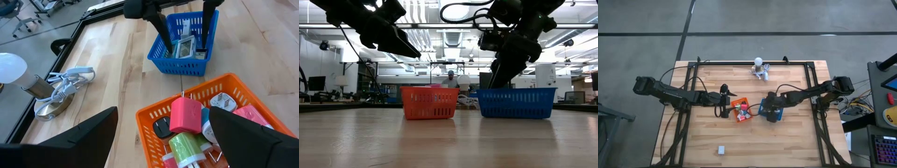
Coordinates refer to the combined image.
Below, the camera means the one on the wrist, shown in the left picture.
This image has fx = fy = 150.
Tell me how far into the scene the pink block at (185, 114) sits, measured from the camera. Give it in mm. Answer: About 180 mm
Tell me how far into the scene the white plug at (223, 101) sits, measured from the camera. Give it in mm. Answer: About 208 mm
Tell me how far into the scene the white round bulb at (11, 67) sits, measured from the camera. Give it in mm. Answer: About 273 mm
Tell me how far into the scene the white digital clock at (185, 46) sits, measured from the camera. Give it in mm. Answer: About 294 mm
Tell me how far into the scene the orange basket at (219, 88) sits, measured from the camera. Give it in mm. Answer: About 225 mm
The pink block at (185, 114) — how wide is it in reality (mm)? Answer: About 38 mm
